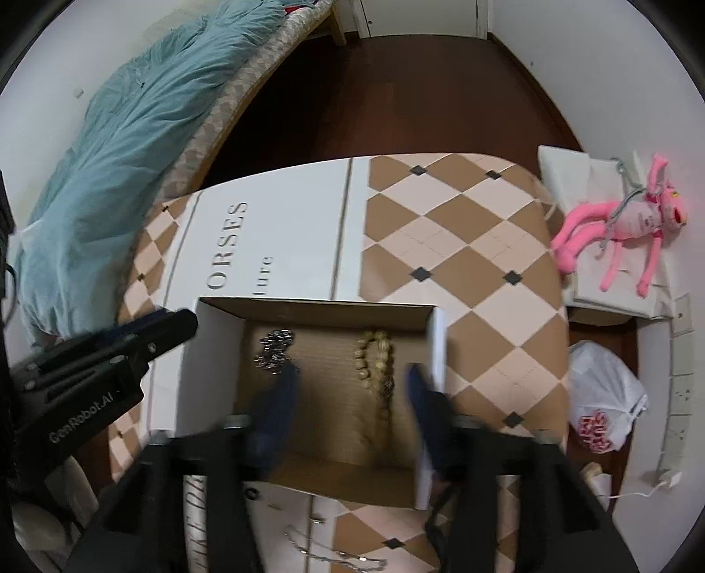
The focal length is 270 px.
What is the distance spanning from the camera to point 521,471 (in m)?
0.06

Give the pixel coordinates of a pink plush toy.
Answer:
(635,221)

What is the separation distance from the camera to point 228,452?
64 mm

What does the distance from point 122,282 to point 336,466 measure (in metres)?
0.41

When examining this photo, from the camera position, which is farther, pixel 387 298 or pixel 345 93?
pixel 345 93

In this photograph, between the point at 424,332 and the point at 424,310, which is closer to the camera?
the point at 424,310

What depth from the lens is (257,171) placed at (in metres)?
0.96

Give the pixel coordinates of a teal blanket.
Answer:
[124, 154]

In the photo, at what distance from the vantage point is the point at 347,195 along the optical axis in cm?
26.8

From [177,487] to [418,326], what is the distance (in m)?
0.18

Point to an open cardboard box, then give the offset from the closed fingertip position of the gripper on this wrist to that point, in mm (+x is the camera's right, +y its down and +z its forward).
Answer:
(331, 315), offset (-15, -25, 66)

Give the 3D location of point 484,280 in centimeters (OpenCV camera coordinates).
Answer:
(11.4, -1.6, 21.1)

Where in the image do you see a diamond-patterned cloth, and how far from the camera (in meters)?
(463, 221), 0.231 meters

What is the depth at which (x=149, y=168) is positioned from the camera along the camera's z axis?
0.33 metres

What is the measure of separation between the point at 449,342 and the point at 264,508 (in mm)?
229

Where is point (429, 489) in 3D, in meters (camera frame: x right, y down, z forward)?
(0.042, 0.101, 0.116)

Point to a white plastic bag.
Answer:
[604, 397]

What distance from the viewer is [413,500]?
0.12 meters

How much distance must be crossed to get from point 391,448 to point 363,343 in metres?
0.09

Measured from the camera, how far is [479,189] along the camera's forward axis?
237mm

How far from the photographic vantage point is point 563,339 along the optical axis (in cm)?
17.8

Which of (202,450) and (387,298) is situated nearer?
(202,450)
